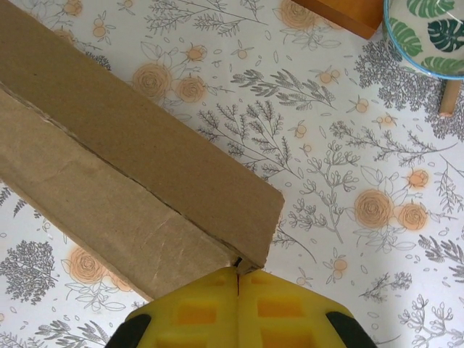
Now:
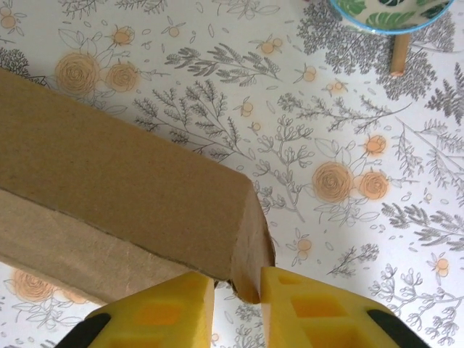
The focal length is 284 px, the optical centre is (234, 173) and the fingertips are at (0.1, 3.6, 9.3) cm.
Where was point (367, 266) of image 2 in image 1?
[399, 294]
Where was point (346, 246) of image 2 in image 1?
[381, 272]
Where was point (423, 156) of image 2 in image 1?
[462, 195]
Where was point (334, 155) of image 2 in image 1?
[377, 183]
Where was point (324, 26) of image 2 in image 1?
[380, 63]
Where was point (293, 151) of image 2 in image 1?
[339, 175]
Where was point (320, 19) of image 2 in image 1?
[377, 56]
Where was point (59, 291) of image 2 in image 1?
[108, 277]
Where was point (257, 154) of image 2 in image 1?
[306, 173]
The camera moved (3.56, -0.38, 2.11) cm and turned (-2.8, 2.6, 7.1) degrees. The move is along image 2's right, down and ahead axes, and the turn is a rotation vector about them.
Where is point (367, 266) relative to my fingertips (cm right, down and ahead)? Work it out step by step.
Same point in image 1: (399, 294)
Lens distortion: small
Without the rotation = (399, 294) rotated by (2.8, -2.6, -7.1) degrees = (392, 256)
Disparity in x = 392 − 367 = 25 px
Pixels from centre = 392 − 234 = 158 px
Depth = (focal length × move right − pixels from centre × move ahead) ÷ disparity = (284 × 3.56 − 158 × 2.11) ÷ 25 = (1011.04 − 333.38) ÷ 25 = 677.66 ÷ 25 = 27.1 cm
Right of the camera = (x − centre x) × depth ÷ focal length = (367 − 234) × 27.1 ÷ 284 = 12.7 cm
Down from the camera = (y − centre y) × depth ÷ focal length = (266 − 173) × 27.1 ÷ 284 = 8.9 cm
Offset = (right, down, depth) − fingertips = (12.7, 8.9, 27.1) − (0.1, 3.6, 9.3) = (12.6, 5.3, 17.8) cm
Is that point where the fingertips would close? no
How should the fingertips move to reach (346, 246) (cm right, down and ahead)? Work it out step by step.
Same point in image 1: (381, 272)
Lens distortion: small
Without the rotation = (381, 272) rotated by (2.8, -2.6, -7.1) degrees = (373, 237)
Disparity in x = 373 − 346 = 27 px
Pixels from centre = 373 − 234 = 139 px
Depth = (focal length × move right − pixels from centre × move ahead) ÷ disparity = (284 × 3.56 − 139 × 2.11) ÷ 27 = (1011.04 − 293.29) ÷ 27 = 717.75 ÷ 27 = 26.6 cm
Right of the camera = (x − centre x) × depth ÷ focal length = (346 − 234) × 26.6 ÷ 284 = 10.5 cm
Down from the camera = (y − centre y) × depth ÷ focal length = (246 − 173) × 26.6 ÷ 284 = 6.8 cm
Offset = (right, down, depth) − fingertips = (10.5, 6.8, 26.6) − (0.1, 3.6, 9.3) = (10.4, 3.2, 17.3) cm
Is that point where the fingertips would close? no
